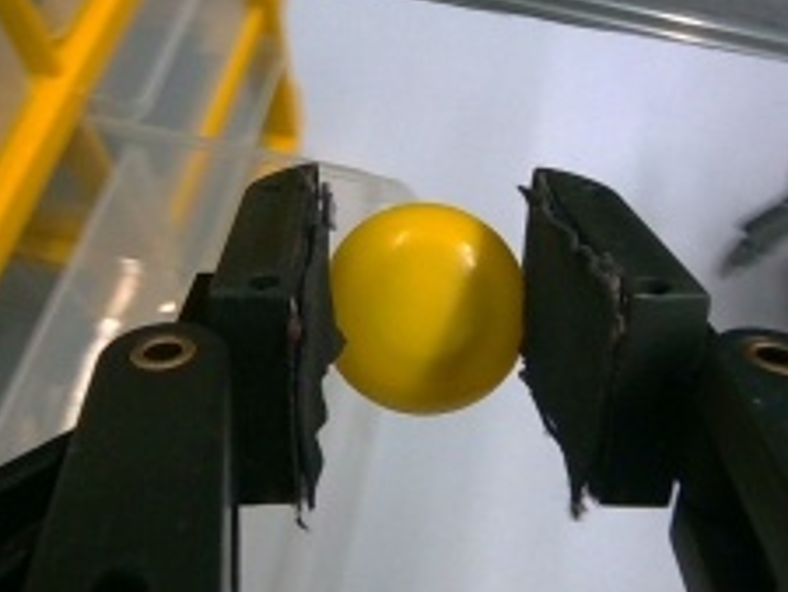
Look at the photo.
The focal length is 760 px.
Determine the physical width of the yellow ball at column 429, row 278. I need it in inches. Leave out the unit.

0.9

I want to know how far the yellow ball at column 429, row 278 is from the camera. I need it in inches. Leave out the unit.

3.5

